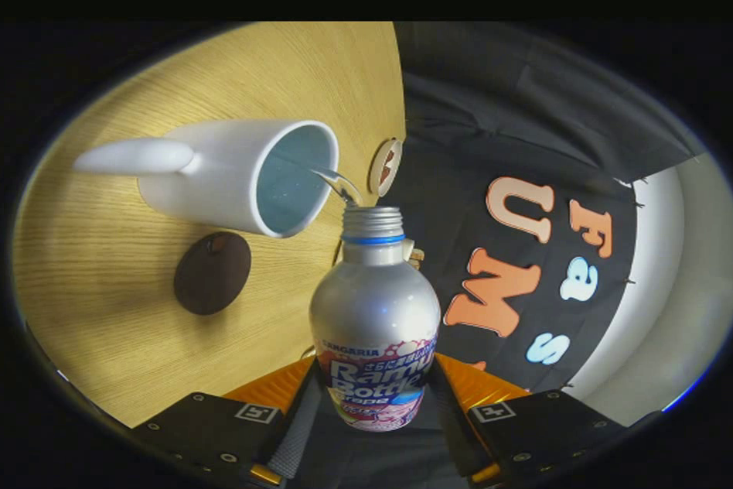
Exceeds 4 cm in width: the silver bottle?
Answer: yes
